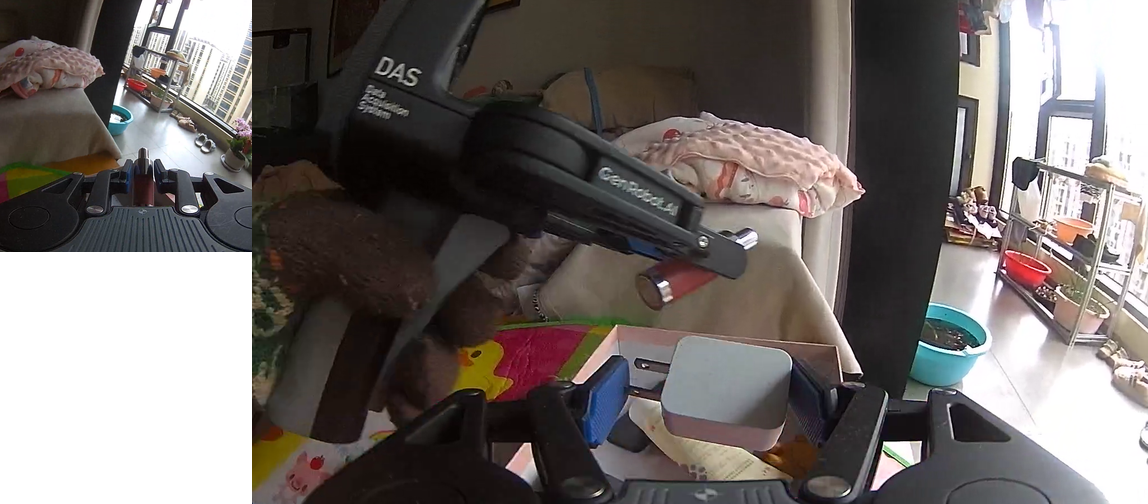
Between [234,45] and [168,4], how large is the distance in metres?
1.243

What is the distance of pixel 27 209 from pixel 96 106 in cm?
96.7

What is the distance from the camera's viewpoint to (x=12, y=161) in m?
0.290

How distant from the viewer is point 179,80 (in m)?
2.108

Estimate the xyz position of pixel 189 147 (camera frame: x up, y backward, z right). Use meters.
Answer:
(-0.228, -1.591, 0.659)

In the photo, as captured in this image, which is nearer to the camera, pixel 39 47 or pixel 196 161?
pixel 39 47

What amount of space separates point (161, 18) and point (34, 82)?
2530mm

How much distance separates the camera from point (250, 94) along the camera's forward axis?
1.530 meters

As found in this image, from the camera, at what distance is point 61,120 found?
0.315 metres

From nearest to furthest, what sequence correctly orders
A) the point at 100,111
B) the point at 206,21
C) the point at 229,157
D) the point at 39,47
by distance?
the point at 39,47, the point at 100,111, the point at 229,157, the point at 206,21

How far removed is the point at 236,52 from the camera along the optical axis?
156.0 centimetres

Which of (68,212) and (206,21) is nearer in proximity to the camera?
(68,212)

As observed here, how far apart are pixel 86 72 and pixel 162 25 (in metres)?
2.567

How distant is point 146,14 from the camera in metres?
2.611

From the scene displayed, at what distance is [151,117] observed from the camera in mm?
1987

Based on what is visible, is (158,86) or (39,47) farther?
(158,86)

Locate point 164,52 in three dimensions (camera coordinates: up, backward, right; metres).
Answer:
(1.188, -2.344, 0.608)

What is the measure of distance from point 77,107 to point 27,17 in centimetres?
80.3

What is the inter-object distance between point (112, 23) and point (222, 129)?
1665 mm

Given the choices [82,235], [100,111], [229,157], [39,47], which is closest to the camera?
[82,235]

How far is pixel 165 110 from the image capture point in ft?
7.131

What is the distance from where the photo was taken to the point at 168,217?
0.184 feet

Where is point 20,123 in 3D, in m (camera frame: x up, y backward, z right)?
(0.004, -0.266, -0.208)
